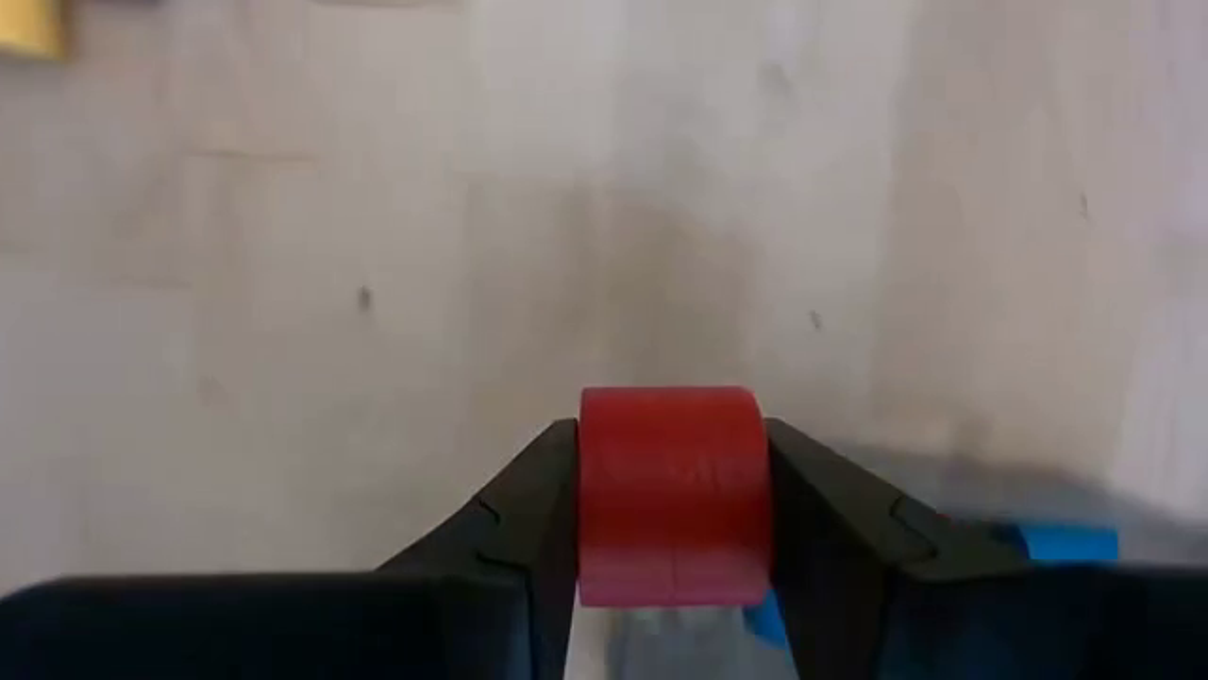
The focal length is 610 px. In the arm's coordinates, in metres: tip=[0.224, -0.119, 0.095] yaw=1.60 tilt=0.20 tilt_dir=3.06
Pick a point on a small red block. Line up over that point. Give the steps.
Small red block: pixel (674, 495)
Where the gripper would land: (667, 449)
Gap right in the picture ~ -0.001 m
Gap up in the picture ~ 0.000 m
Picture right, in the arm's axes = (cos(yaw), sin(yaw)) = (cos(1.60), sin(1.60)) = (-0.029, 1.000)
Picture up, in the arm's axes = (-sin(yaw), cos(yaw)) = (-1.000, -0.029)
Move = gap right * picture right + gap up * picture up = -0.001 * (-0.029, 1.000) + 0.000 * (-1.000, -0.029) = (0.000, -0.001) m
Target = tip + move = (0.224, -0.119) + (0.000, -0.001) = (0.224, -0.120) m
Distance to move = sqrt(0.000**2 + (-0.001)**2) = 0.001 m
Lined up before the move (within 0.02 m)? 0.001 < 0.02, so yes
